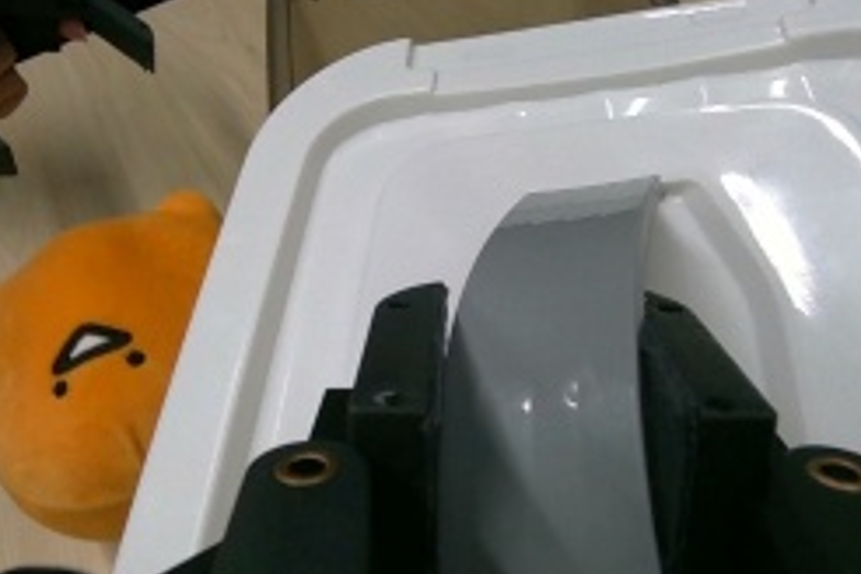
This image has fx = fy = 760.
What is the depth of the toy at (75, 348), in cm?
28.9
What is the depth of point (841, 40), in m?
0.168
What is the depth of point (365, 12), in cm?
39.5
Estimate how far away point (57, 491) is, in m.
0.260
